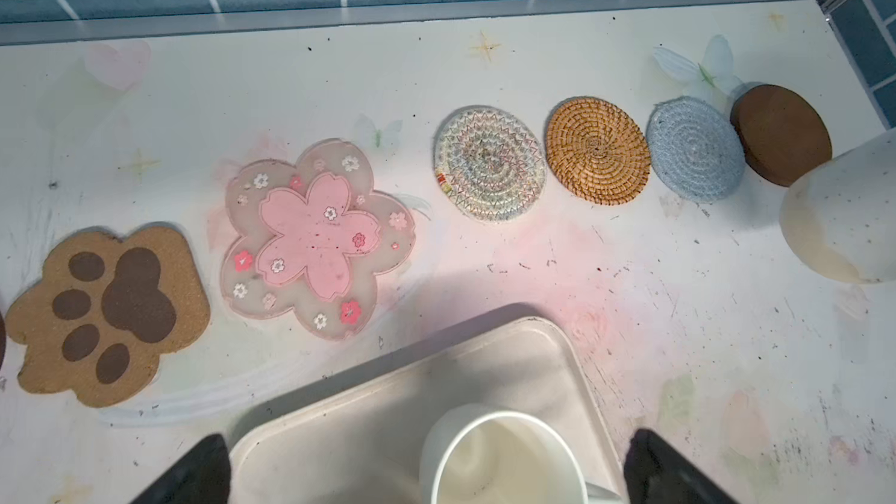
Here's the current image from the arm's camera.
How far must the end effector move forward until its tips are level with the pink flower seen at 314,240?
Roughly 22.5 cm
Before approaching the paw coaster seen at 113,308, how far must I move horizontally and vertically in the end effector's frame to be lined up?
22.3 cm left, 10.1 cm down
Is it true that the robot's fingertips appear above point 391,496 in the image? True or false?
True
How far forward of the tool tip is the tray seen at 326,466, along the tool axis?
Roughly 12.0 cm
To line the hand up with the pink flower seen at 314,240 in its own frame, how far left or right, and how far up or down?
8.8 cm left, 8.1 cm down
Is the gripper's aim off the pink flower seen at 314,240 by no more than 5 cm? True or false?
False
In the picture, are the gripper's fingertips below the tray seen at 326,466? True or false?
False
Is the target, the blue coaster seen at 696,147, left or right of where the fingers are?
Right
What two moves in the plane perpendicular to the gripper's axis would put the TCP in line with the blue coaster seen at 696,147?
28.2 cm right, 4.6 cm down
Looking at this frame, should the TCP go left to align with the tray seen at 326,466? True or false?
True
